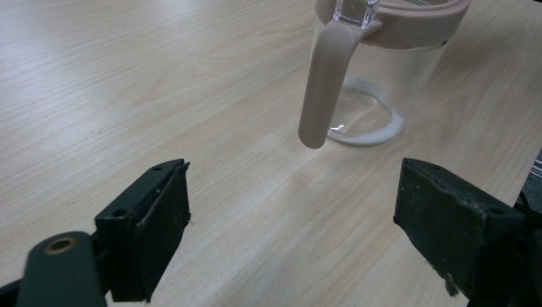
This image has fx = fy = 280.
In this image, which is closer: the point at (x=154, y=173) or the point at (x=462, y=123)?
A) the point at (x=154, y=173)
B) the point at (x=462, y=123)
A)
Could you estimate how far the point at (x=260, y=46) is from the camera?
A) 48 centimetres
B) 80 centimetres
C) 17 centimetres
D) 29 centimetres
D)
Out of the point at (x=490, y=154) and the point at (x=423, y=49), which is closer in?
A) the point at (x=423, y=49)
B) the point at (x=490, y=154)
A)
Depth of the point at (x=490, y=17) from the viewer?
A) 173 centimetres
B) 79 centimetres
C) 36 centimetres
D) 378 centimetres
C)
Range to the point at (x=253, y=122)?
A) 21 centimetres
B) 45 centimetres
A)
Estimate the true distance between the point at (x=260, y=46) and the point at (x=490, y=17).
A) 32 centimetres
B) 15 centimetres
A)
